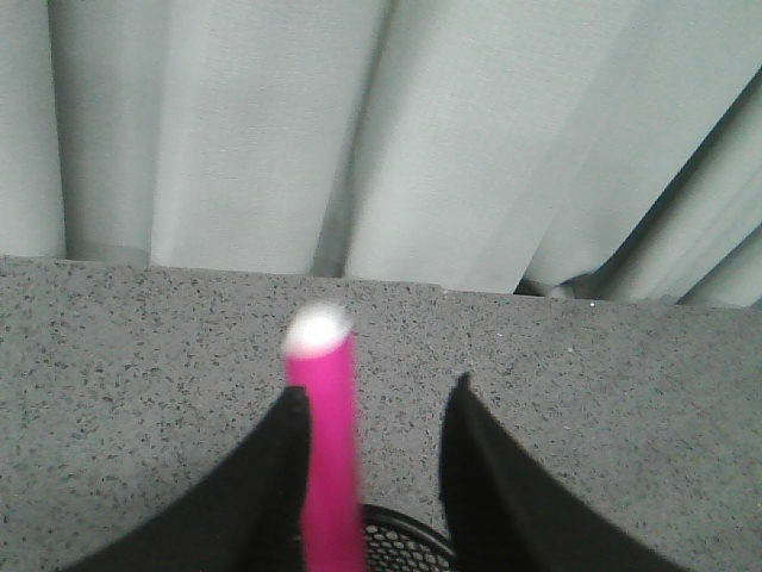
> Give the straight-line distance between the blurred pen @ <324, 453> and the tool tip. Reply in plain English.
The gap from the gripper tips to the blurred pen @ <324, 453> is around 1.2in.
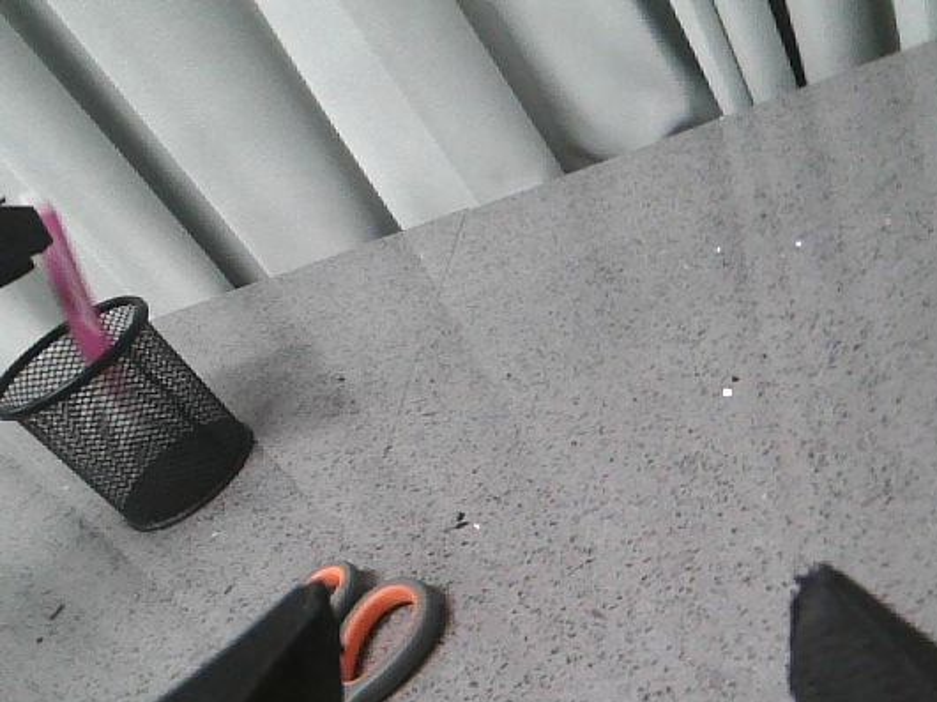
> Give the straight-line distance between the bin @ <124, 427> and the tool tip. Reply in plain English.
The gap from the gripper tips to the bin @ <124, 427> is around 15.8in.
